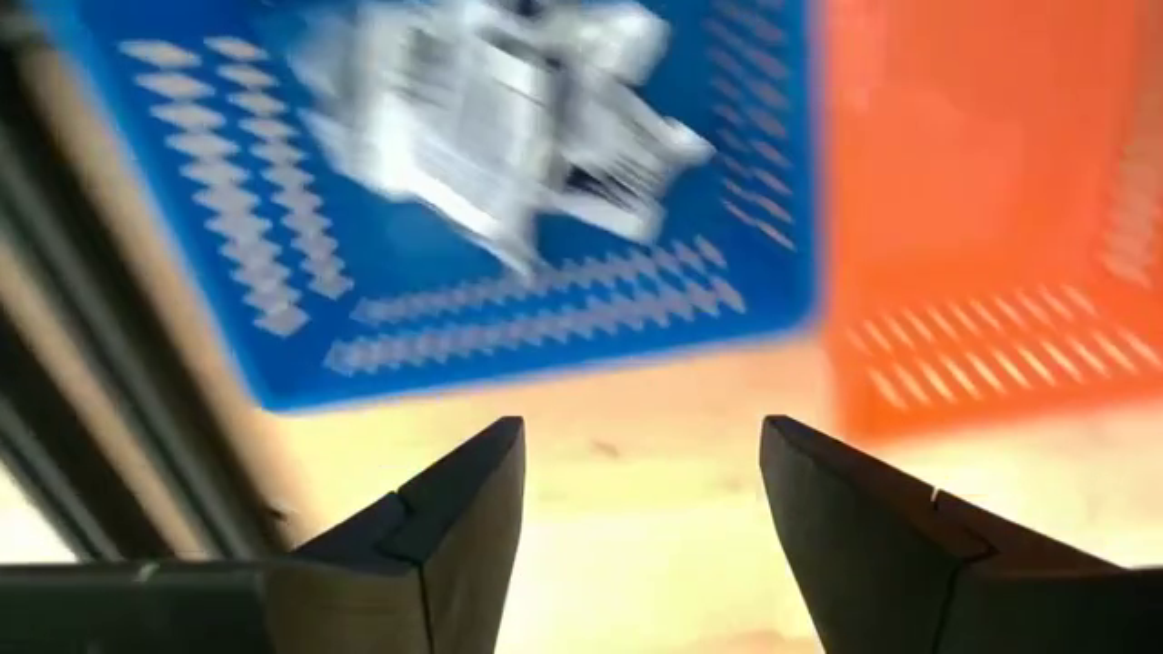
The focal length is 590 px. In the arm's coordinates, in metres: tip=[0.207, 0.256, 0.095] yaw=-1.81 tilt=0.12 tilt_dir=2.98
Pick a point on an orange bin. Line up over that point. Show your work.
Orange bin: at (994, 93)
Going straight down, the gripper lands at: (623, 314)
Gap right in the image ≈ 0.107 m
Gap up in the image ≈ 0.053 m
Image right, in the arm's axes = (cos(yaw), sin(yaw)) = (cos(-1.81), sin(-1.81)) = (-0.237, -0.972)
Image up, in the arm's axes = (-sin(yaw), cos(yaw)) = (0.972, -0.237)
Move = gap right × image right + gap up × image up = 0.107 × (-0.237, -0.972) + 0.053 × (0.972, -0.237) = (0.026, -0.117) m
Goal = tip + move = (0.207, 0.256) + (0.026, -0.117) = (0.233, 0.139) m
Length of the move = √(0.026² + (-0.117)²) = 0.120 m
Lined up to begin with (within 0.02 m)? 0.120 ≥ 0.02, so no
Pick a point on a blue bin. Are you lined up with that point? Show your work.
Blue bin: at (369, 309)
Going straight down, the gripper lands at: (623, 314)
Gap right in the image ≈ -0.080 m
Gap up in the image ≈ -0.011 m
Image right, in the arm's axes = (cos(yaw), sin(yaw)) = (cos(-1.81), sin(-1.81)) = (-0.237, -0.972)
Image up, in the arm's axes = (-sin(yaw), cos(yaw)) = (0.972, -0.237)
Move = gap right × image right + gap up × image up = -0.080 × (-0.237, -0.972) + (-0.011) × (0.972, -0.237) = (0.008, 0.080) m
Goal = tip + move = (0.207, 0.256) + (0.008, 0.080) = (0.215, 0.336) m
Length of the move = √(0.008² + 0.080²) = 0.080 m
Lined up (within 0.02 m)? 0.080 ≥ 0.02, so no
